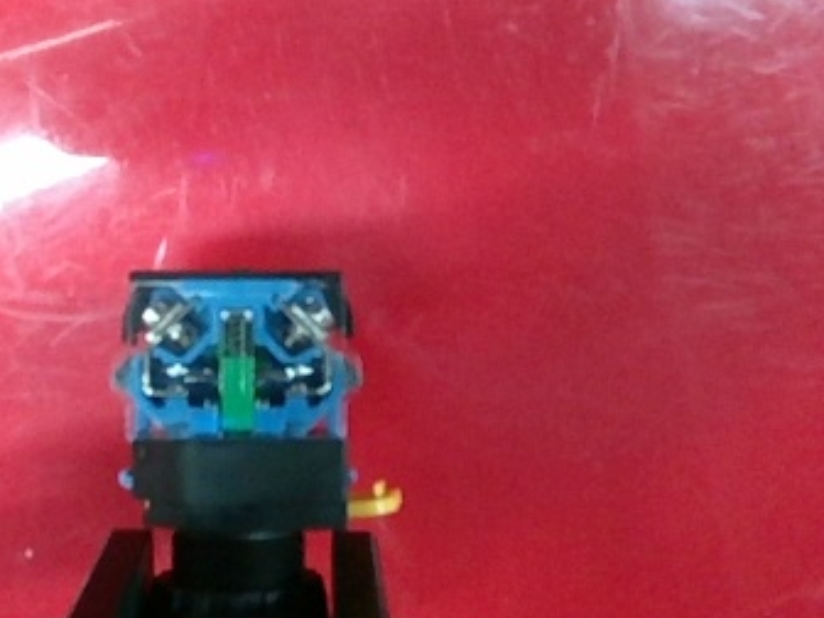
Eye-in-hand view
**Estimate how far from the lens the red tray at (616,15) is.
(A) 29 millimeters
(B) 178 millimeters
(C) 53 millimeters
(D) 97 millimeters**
(B)

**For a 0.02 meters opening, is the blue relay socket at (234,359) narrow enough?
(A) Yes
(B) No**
(B)

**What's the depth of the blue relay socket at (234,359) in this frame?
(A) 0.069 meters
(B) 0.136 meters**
(B)

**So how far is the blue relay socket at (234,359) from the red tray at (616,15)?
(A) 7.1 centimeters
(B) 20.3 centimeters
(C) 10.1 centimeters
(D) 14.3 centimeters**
(C)

